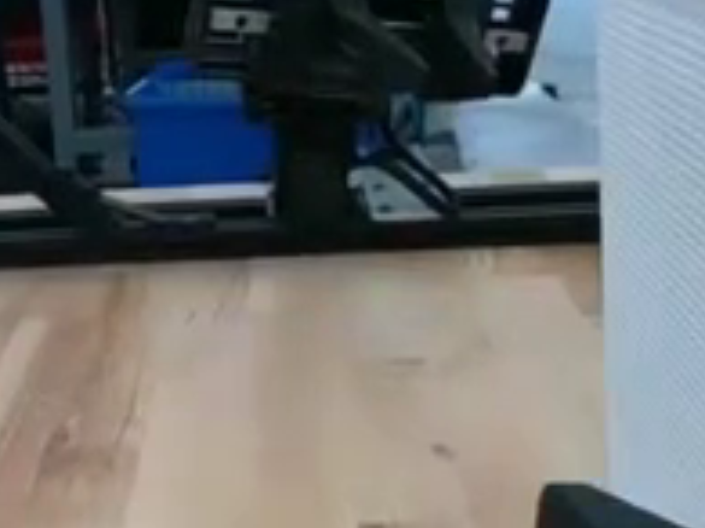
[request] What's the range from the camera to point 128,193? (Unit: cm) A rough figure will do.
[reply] Estimated at 87 centimetres.
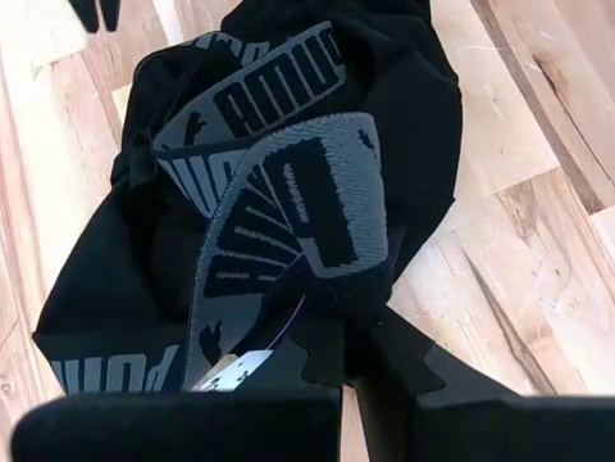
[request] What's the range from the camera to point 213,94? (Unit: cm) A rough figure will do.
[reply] Estimated at 19 centimetres.
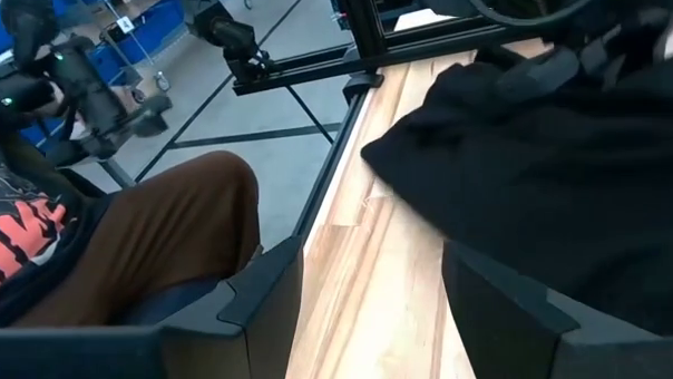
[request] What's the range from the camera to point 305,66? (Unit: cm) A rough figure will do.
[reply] Estimated at 63 centimetres.
